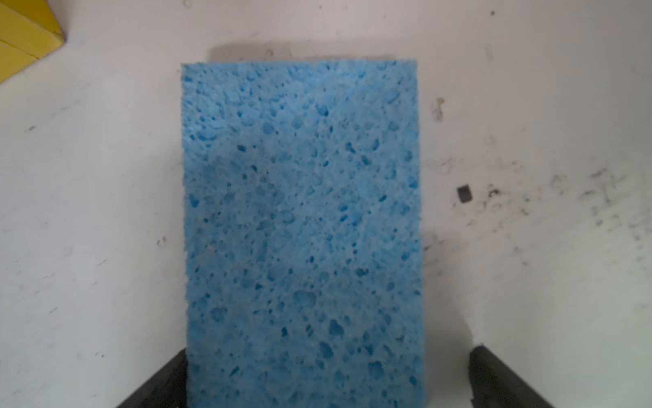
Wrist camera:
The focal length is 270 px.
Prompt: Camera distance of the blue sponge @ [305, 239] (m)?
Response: 0.082 m

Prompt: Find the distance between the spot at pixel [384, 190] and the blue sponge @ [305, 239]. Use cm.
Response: 2.7 cm

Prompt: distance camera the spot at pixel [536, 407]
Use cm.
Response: 6.6 cm

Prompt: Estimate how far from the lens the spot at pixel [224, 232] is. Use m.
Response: 0.083 m

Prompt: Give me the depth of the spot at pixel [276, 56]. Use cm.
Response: 9.9 cm

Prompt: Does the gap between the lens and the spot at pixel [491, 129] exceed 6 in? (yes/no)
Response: no

